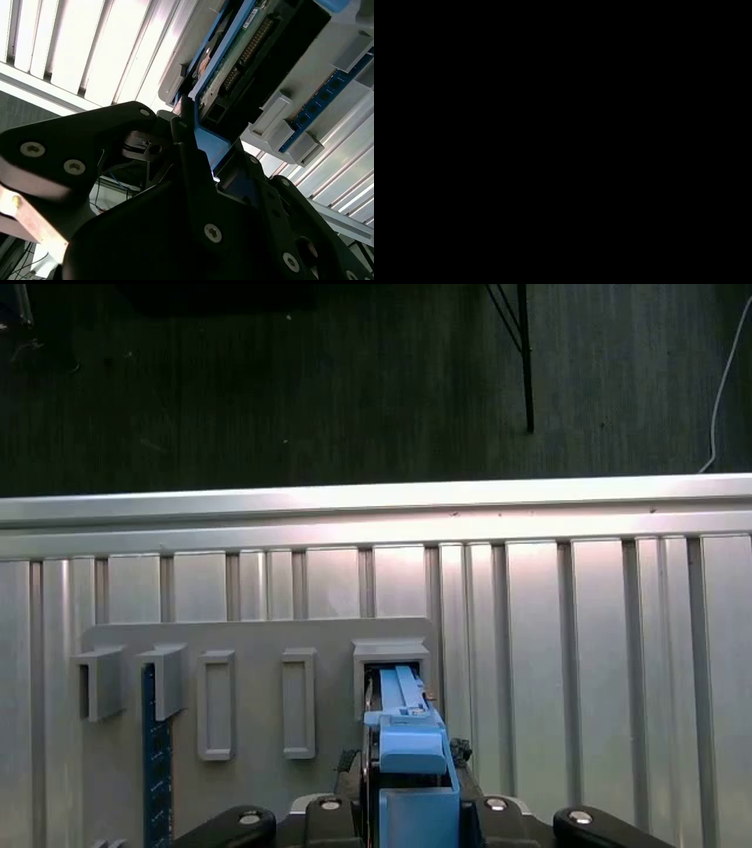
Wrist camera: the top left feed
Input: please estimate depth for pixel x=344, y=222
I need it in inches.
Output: 15.0
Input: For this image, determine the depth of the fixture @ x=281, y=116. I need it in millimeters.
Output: 267
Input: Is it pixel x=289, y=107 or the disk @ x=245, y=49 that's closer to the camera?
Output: disk @ x=245, y=49
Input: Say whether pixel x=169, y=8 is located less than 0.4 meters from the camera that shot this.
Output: yep
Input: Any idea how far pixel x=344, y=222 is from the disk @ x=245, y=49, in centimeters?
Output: 40.4
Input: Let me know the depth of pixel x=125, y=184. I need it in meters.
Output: 1.119
